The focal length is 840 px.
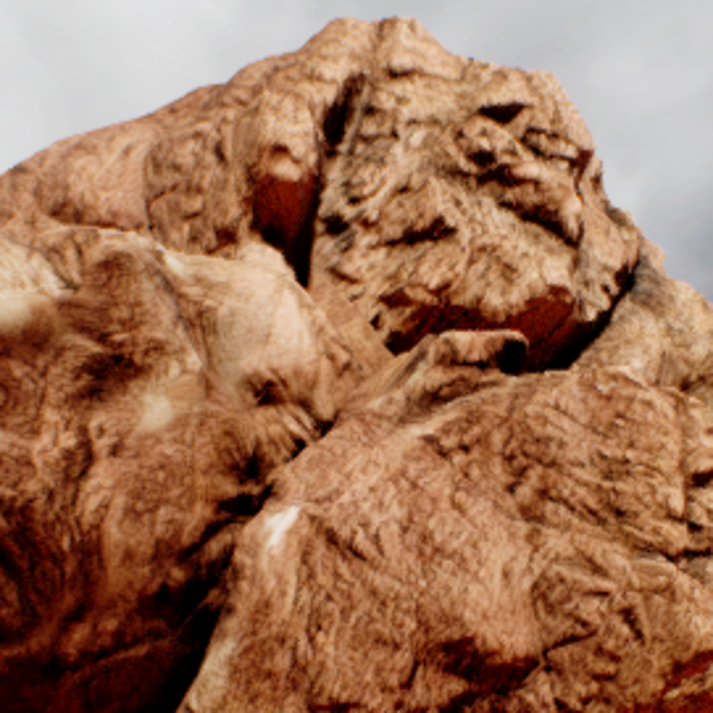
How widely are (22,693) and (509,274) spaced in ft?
49.1

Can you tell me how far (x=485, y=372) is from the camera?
20061 millimetres

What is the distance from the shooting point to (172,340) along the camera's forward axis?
16537 millimetres

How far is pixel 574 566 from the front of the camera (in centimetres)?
1579

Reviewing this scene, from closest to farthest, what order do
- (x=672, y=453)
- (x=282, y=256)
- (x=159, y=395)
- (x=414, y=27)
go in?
1. (x=159, y=395)
2. (x=672, y=453)
3. (x=282, y=256)
4. (x=414, y=27)

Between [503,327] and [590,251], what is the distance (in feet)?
13.6

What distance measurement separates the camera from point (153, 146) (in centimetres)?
2575

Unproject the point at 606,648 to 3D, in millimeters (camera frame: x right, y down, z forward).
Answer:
(4874, 5672, 15414)

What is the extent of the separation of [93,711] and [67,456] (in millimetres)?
4366

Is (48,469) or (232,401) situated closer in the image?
(48,469)

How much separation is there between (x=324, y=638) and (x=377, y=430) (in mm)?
5036

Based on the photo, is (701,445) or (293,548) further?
(701,445)

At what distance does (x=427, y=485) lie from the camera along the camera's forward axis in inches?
660

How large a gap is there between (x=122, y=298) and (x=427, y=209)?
10.2 metres

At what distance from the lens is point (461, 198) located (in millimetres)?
23534

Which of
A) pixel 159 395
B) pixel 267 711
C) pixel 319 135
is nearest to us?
pixel 267 711

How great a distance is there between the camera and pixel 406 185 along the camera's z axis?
23.8 meters

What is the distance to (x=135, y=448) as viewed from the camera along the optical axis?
599 inches

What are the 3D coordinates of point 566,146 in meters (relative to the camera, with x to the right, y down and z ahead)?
(6.10, -5.93, 24.47)

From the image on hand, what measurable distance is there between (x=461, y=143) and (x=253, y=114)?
5687 millimetres

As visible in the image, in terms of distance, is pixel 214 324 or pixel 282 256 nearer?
pixel 214 324

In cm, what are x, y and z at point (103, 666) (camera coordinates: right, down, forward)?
(-418, 521, 1405)

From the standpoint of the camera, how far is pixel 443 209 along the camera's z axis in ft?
76.5
